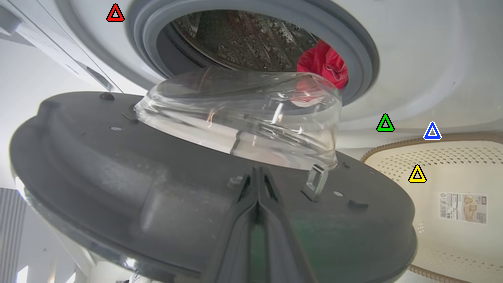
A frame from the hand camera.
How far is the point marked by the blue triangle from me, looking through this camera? Around 0.337 metres.
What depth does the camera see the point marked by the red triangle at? Around 0.208 metres.
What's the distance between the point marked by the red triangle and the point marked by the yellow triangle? Around 0.590 metres.
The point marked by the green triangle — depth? Around 0.361 metres.
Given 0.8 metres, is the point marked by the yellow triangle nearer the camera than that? Yes.
